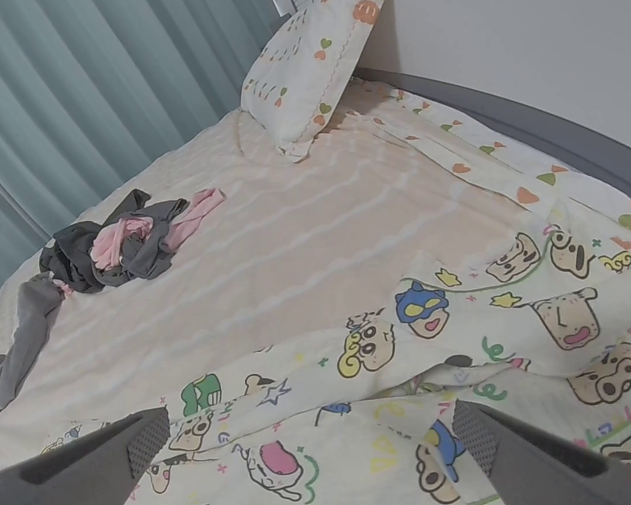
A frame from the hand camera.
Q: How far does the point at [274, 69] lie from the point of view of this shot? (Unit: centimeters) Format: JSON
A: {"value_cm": 74.3}
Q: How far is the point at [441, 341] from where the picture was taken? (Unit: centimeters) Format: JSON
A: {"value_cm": 17.3}
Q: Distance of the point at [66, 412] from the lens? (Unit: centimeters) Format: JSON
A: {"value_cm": 31.4}
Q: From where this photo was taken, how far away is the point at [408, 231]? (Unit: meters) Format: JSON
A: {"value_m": 0.316}
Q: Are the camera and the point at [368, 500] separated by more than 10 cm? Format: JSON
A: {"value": true}
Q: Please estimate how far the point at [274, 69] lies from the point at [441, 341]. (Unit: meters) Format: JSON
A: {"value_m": 0.813}
